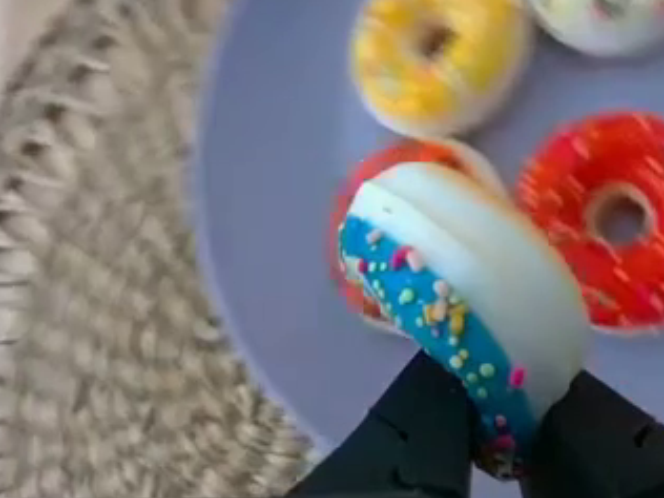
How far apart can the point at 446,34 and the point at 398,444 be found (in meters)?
0.134

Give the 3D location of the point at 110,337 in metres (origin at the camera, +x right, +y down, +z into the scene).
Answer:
(-0.073, 0.030, 0.243)

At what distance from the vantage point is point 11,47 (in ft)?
1.033

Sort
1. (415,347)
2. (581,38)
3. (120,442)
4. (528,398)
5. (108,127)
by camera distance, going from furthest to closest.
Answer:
1. (108,127)
2. (120,442)
3. (415,347)
4. (581,38)
5. (528,398)

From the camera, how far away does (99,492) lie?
0.232 meters

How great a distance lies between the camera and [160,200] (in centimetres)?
24.5

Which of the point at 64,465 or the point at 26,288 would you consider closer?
the point at 64,465

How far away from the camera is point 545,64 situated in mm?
173

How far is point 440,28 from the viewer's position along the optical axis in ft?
0.574

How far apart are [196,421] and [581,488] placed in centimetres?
16.8

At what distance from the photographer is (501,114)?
6.95 inches

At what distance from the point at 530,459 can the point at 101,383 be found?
190 millimetres

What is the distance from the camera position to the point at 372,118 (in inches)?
7.88

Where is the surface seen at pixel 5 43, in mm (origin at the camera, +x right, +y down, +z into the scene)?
(-140, -90, 318)

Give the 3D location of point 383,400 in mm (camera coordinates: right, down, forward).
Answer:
(6, 18, 80)

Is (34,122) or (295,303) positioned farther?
(34,122)

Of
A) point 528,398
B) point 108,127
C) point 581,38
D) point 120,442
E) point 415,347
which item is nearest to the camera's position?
point 528,398

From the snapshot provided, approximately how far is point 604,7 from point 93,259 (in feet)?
0.626

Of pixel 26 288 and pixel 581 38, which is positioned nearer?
pixel 581 38

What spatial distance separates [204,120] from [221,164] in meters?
0.014

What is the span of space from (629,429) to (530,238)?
0.087 ft

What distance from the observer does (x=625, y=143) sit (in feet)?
0.458

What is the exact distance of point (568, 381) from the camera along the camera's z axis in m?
0.081
